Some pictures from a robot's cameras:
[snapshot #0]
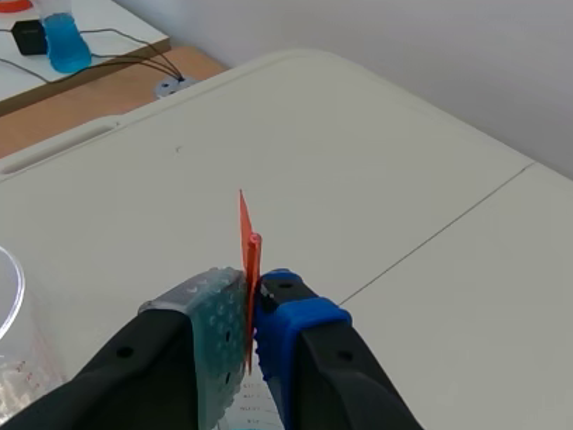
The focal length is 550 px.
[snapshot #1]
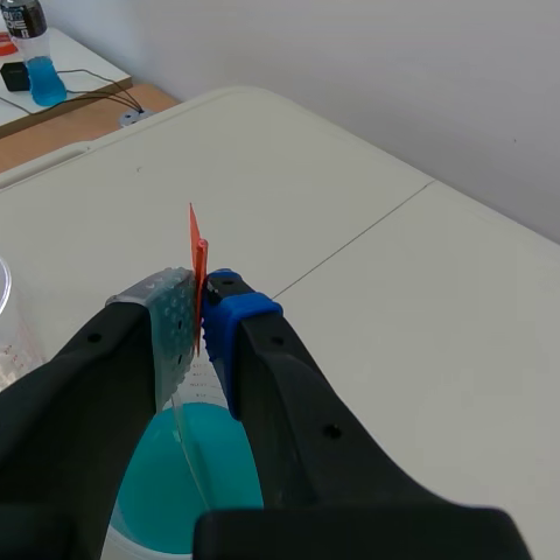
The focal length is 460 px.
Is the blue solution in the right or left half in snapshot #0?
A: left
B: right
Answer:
A
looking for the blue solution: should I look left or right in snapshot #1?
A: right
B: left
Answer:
B
